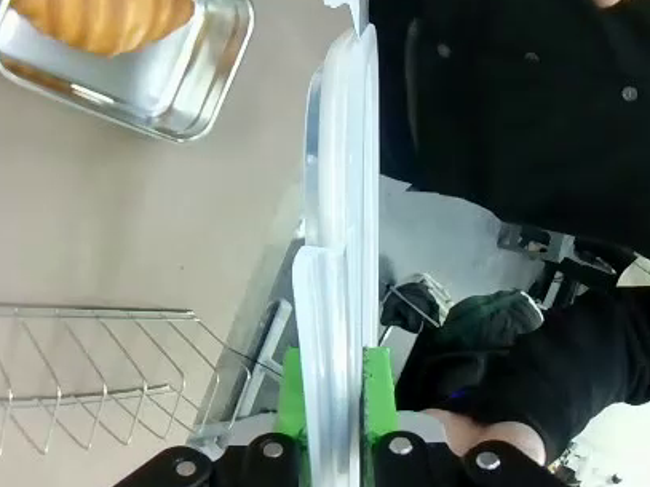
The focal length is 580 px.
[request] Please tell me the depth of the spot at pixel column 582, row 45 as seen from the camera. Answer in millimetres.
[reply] 470 millimetres
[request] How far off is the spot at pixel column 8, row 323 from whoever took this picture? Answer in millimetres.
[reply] 413 millimetres
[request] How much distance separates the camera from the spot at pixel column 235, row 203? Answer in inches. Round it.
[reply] 22 inches
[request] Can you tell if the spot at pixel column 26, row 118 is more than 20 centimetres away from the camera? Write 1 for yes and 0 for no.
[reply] 1
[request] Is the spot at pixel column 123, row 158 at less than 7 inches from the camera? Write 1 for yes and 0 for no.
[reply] 0
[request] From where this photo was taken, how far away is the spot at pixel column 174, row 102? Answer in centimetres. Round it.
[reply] 45 centimetres
